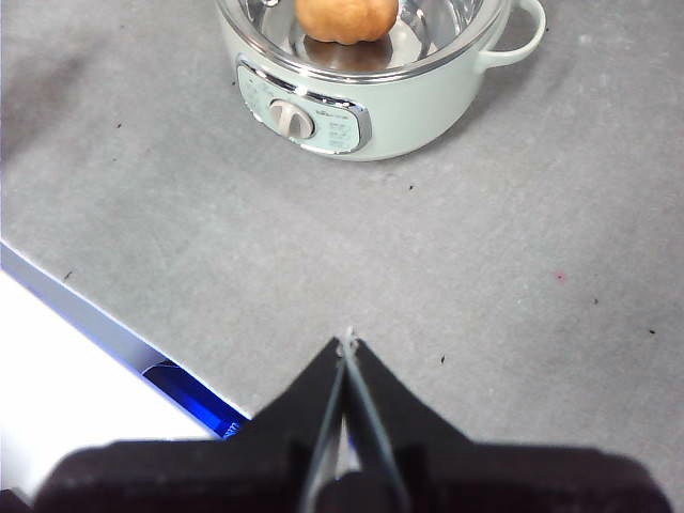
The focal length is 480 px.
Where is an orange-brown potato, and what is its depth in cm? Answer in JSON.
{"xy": [347, 21], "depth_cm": 41.8}
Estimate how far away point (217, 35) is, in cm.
52.6
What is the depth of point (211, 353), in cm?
42.5
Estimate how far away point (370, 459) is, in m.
0.09
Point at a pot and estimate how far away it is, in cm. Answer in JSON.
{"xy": [364, 100], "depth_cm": 36.4}
